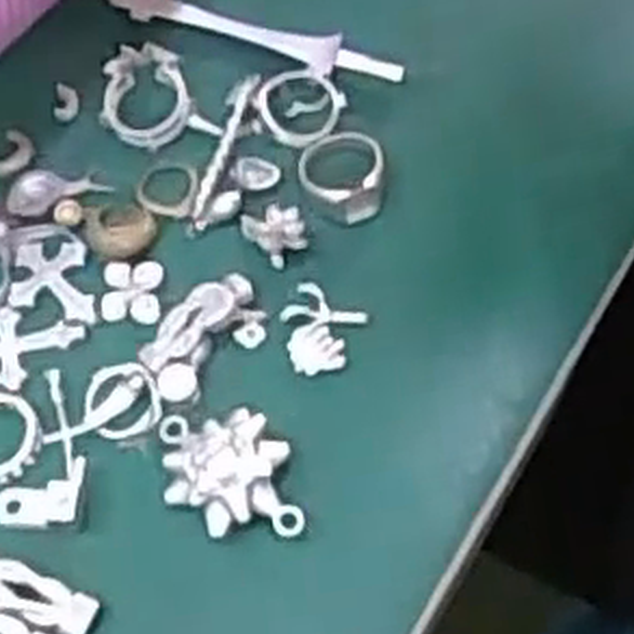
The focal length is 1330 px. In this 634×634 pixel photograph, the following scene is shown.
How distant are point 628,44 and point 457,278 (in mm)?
99

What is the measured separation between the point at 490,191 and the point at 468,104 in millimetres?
30

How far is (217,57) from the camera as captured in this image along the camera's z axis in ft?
1.31

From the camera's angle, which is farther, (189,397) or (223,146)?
(223,146)

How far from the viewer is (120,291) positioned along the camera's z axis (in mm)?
368

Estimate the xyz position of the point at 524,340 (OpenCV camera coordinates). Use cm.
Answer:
(5.6, 0.6, 35.8)

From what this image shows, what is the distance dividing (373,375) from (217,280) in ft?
0.16

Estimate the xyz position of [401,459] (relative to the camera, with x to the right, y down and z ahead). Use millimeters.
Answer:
(22, 36, 347)

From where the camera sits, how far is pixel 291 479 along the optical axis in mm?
343

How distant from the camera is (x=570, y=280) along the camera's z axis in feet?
1.20

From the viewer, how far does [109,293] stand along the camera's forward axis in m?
0.37

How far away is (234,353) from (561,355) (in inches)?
3.43

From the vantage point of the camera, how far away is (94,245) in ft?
1.23

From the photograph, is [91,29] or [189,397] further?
[91,29]

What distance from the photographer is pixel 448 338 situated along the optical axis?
0.36m

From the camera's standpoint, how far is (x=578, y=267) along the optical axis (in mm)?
368

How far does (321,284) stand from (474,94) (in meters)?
0.08

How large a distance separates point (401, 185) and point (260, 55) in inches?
2.46

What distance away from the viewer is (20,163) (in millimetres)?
388

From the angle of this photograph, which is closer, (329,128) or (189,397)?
(189,397)

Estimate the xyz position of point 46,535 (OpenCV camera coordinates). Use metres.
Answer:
(-0.067, 0.054, 0.341)
